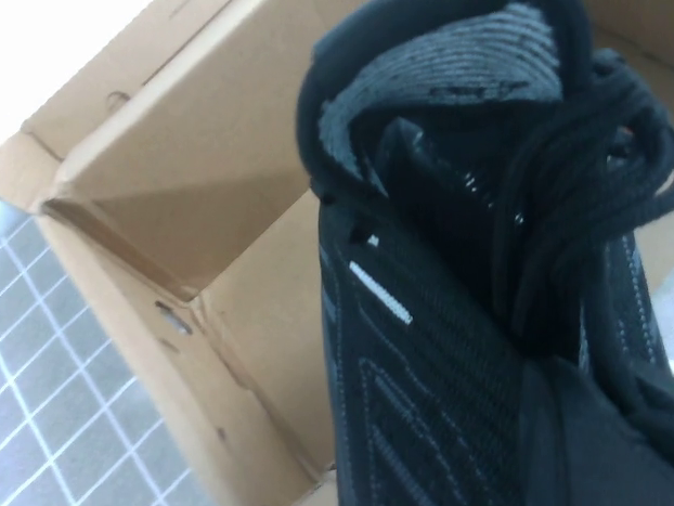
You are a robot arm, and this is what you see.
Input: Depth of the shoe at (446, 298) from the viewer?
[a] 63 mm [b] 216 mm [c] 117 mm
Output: [c]
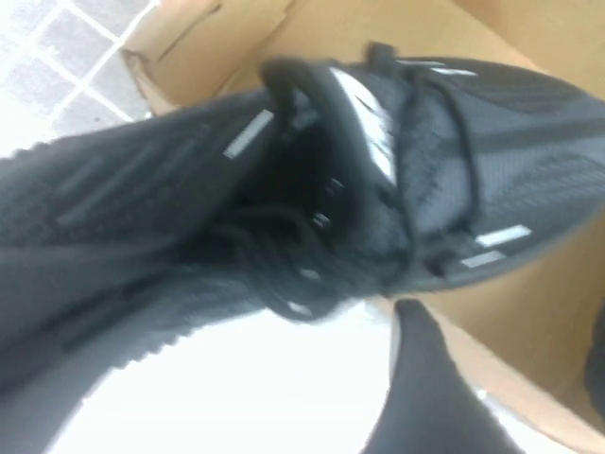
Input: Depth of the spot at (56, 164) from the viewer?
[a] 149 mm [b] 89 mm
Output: [a]
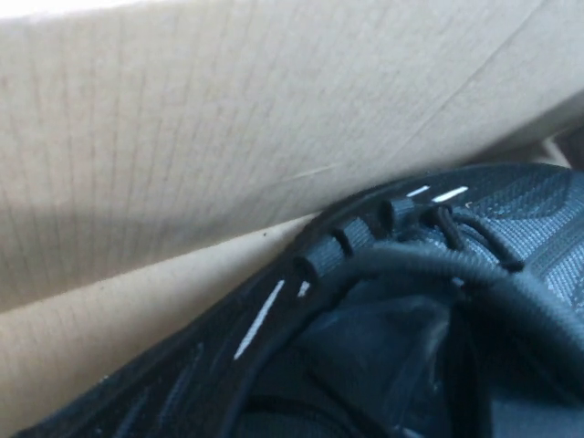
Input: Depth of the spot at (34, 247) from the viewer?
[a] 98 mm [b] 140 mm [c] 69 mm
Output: [b]
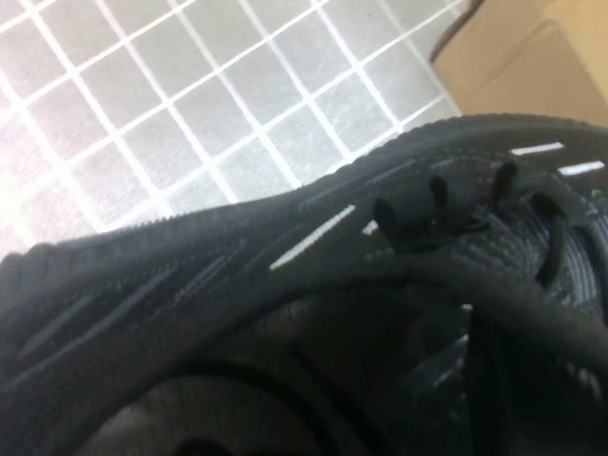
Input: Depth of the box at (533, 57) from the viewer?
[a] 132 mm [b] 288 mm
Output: [b]
